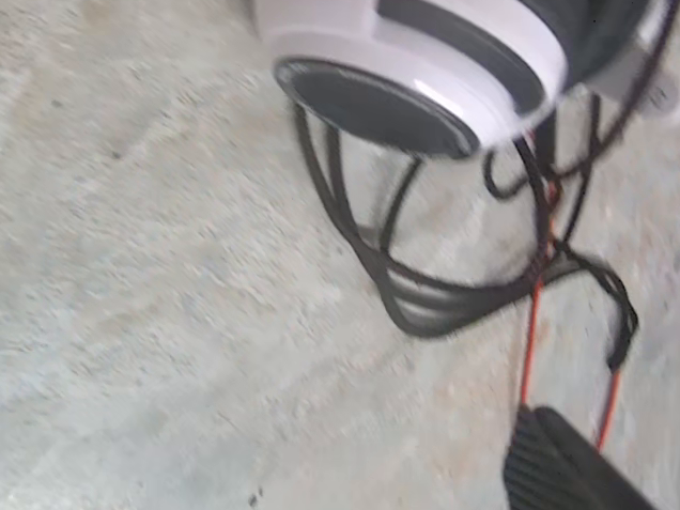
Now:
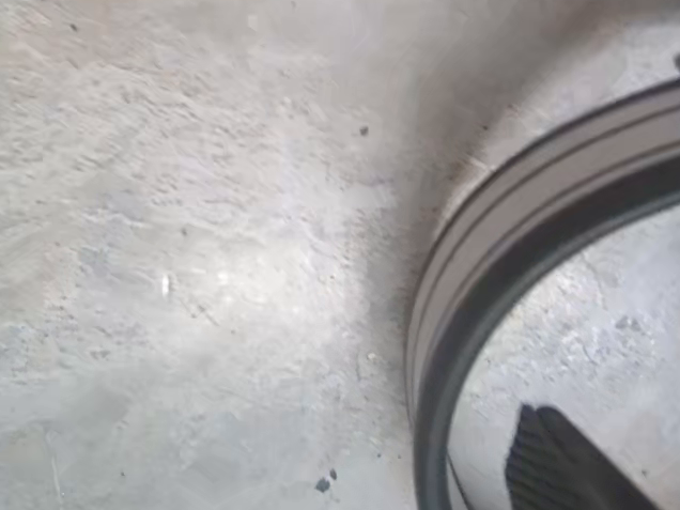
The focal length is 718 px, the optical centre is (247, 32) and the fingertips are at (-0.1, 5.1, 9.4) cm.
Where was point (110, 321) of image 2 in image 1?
[179, 351]
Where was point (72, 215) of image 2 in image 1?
[186, 266]
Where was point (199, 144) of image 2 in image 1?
[266, 237]
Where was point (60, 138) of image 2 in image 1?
[200, 211]
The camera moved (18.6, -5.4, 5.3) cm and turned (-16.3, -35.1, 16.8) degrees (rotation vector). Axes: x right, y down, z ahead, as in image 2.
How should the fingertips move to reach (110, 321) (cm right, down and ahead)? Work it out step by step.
In image 1: (179, 351)
Lens distortion: small
Corrected for the turn = (179, 351) rotated by (16.3, 35.1, -16.8) degrees = (718, 96)
Parallax in x = 718 − 110 = 608 px
Pixels from centre = 718 − 247 = 471 px
Depth = (focal length × move right − pixels from centre × move ahead) / parallax = (718 × 18.6 − 471 × 5.3) / 608 = (13354.8 − 2496.3) / 608 = 10858.5 / 608 = 17.9 cm
Right of the camera ≈ -3.4 cm
Down from the camera ≈ 6.7 cm
Offset = (right, down, depth) − fingertips = (-3.4, 6.7, 17.9) − (-0.1, 5.1, 9.4) = (-3.3, 1.6, 8.5) cm
Is that point where the fingertips would close? no
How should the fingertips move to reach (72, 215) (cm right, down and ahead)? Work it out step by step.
In image 1: (186, 266)
Lens distortion: small
Corrected for the turn = (186, 266) rotated by (16.3, 35.1, -16.8) degrees = (705, 8)
Parallax in x = 705 − 72 = 633 px
Pixels from centre = 705 − 247 = 458 px
Depth = (focal length × move right − pixels from centre × move ahead) / parallax = (718 × 18.6 − 458 × 5.3) / 633 = (13354.8 − 2427.4) / 633 = 10927.4 / 633 = 17.3 cm
Right of the camera ≈ -4.2 cm
Down from the camera ≈ 4.1 cm
Offset = (right, down, depth) − fingertips = (-4.2, 4.1, 17.3) − (-0.1, 5.1, 9.4) = (-4.1, -1.0, 7.9) cm
Is that point where the fingertips would close? no
